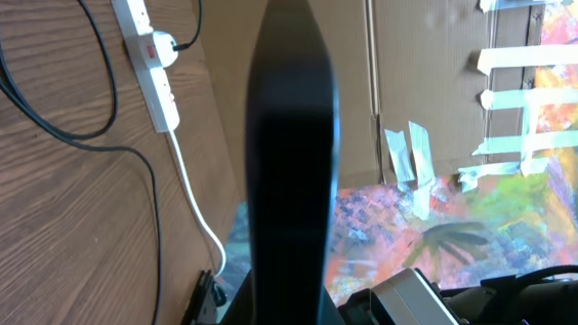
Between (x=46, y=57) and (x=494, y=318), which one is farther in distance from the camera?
(x=46, y=57)

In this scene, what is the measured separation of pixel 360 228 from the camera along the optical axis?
109.1cm

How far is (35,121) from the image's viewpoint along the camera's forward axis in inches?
10.99

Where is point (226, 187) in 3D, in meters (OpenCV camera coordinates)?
(-0.169, 0.067, 0.906)

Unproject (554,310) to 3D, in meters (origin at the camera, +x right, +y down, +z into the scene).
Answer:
(0.147, 0.082, 0.181)

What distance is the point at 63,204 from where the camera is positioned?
1.067 ft

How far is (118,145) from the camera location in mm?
432

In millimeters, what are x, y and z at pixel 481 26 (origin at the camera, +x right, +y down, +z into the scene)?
(491, -348, 849)

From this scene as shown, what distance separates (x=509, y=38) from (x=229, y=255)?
1019 millimetres

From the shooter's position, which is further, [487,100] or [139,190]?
[487,100]

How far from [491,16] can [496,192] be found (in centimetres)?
51.4

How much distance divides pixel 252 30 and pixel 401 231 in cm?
76.8

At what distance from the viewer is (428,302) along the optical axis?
147mm

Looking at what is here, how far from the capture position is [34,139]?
11.91 inches

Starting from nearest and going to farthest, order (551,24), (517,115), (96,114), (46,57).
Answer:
(46,57), (96,114), (551,24), (517,115)

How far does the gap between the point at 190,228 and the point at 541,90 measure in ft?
3.21

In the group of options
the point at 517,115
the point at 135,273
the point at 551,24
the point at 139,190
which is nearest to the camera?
the point at 135,273

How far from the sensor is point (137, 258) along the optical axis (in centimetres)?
43.9

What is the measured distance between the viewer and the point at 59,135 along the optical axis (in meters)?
0.33

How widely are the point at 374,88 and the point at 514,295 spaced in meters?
0.77

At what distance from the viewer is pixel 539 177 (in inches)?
39.57

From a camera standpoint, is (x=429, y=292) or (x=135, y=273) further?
(x=135, y=273)

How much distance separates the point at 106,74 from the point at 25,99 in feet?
0.48
